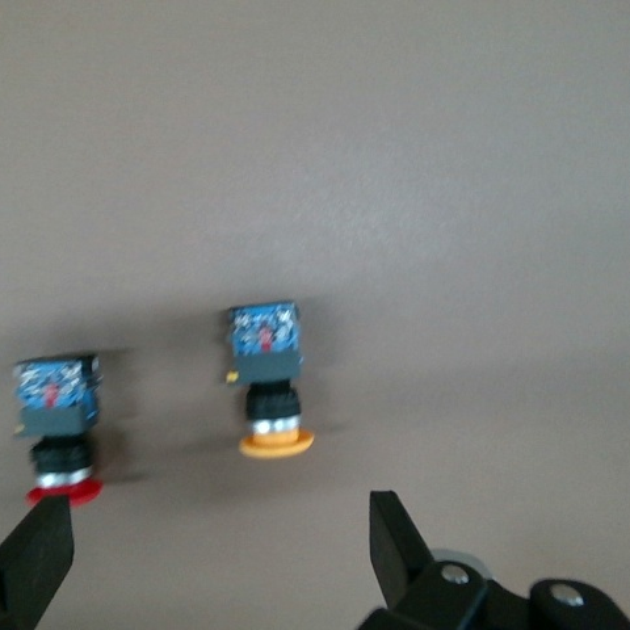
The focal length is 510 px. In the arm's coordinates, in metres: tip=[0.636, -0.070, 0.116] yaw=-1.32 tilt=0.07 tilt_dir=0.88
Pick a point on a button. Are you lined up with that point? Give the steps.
Button: pixel (271, 378)
Spot straight below the gripper: (242, 409)
Error right in the picture ≈ 0.016 m
Error up in the picture ≈ 0.023 m
Picture right, in the arm's axes = (cos(yaw), sin(yaw)) = (cos(-1.32), sin(-1.32)) = (0.248, -0.969)
Picture up, in the arm's axes = (-sin(yaw), cos(yaw)) = (0.969, 0.248)
Move = error right * picture right + error up * picture up = 0.016 * (0.248, -0.969) + 0.023 * (0.969, 0.248) = (0.026, -0.010) m
New position = tip + move = (0.636, -0.070) + (0.026, -0.010) = (0.662, -0.080) m
Length of the move = sqrt(0.026^2 + (-0.010)^2) = 0.028 m
Lined up (within 0.02 m)? 0.028 >= 0.02, so no
